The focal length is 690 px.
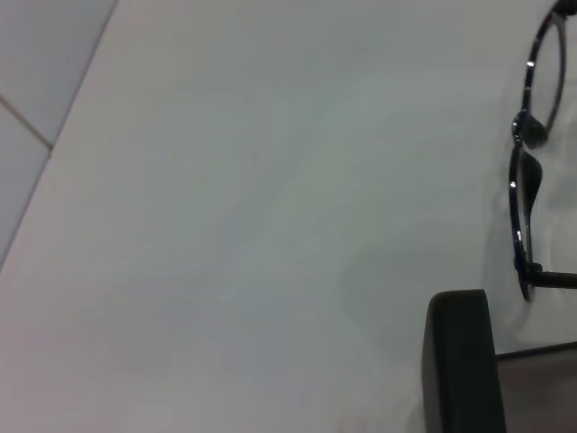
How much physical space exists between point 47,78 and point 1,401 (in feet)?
0.72

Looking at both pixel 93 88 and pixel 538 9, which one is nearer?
pixel 538 9

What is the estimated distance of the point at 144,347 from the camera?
0.35 metres

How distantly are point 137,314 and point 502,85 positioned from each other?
0.22 meters

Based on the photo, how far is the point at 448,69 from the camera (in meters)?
0.38

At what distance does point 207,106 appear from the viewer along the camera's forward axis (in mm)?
442

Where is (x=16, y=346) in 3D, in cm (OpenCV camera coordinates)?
(-14.7, 7.1, 38.5)

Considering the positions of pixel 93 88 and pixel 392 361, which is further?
pixel 93 88

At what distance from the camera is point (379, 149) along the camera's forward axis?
367mm

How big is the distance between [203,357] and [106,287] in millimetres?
83

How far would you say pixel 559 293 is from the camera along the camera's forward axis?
284 millimetres

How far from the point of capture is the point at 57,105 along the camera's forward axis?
1.591 feet

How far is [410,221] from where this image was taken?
0.33m

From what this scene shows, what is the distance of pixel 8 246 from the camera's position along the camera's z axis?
433 millimetres

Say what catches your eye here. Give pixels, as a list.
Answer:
- case [471, 389]
- glasses [528, 170]

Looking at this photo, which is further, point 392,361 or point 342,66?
point 342,66

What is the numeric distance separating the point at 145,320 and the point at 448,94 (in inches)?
7.82

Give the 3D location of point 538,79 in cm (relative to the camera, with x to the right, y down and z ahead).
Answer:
(12.6, -6.9, 35.1)
